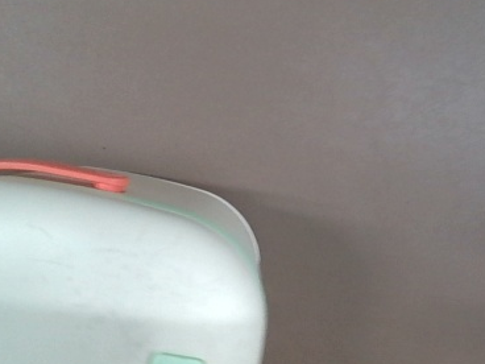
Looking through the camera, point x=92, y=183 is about 27.0 cm away.
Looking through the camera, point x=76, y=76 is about 40.4 cm away.
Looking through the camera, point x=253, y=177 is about 40.5 cm away.
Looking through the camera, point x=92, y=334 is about 22.8 cm away.
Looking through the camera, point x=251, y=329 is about 23.7 cm away.
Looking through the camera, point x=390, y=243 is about 40.5 cm away.
